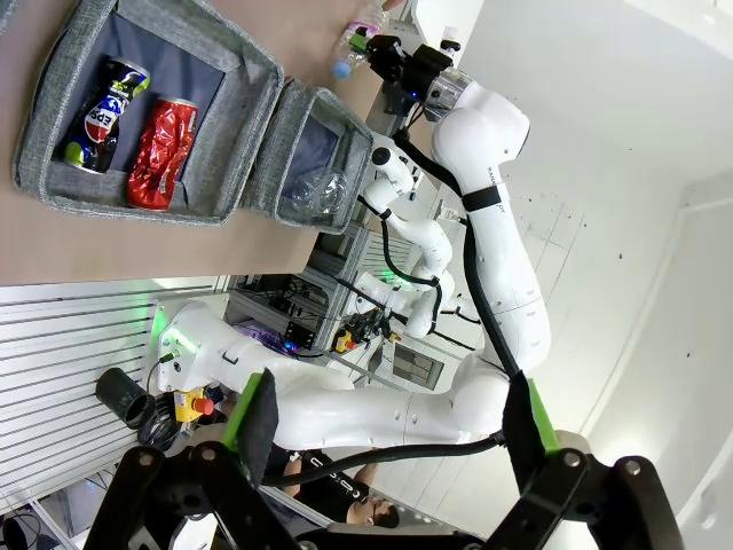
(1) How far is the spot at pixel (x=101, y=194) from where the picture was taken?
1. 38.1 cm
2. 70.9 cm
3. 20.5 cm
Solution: 1
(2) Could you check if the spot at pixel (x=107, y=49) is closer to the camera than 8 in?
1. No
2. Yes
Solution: 1
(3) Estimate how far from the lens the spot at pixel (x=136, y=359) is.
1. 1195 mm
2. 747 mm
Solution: 2
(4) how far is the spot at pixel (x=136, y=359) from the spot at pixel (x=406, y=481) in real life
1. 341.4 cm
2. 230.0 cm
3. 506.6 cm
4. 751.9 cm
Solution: 1
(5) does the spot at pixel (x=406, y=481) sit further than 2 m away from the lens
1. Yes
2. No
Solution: 1
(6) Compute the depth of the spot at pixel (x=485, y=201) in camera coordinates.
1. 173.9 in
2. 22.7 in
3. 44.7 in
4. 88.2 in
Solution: 2
